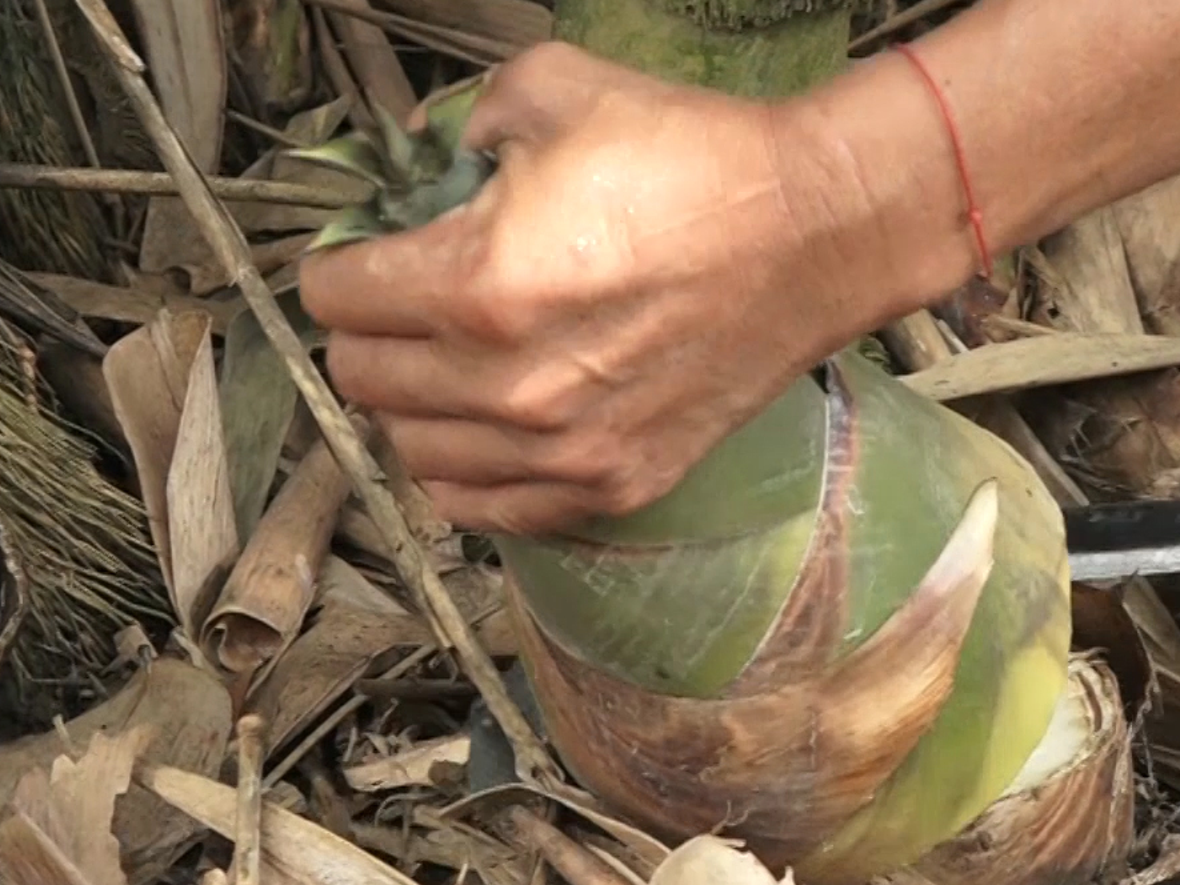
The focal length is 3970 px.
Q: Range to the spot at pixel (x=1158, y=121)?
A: 0.952 m
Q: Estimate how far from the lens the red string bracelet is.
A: 0.926 m
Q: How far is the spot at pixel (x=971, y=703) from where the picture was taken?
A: 0.998 m
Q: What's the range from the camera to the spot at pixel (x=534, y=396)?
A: 0.904 m
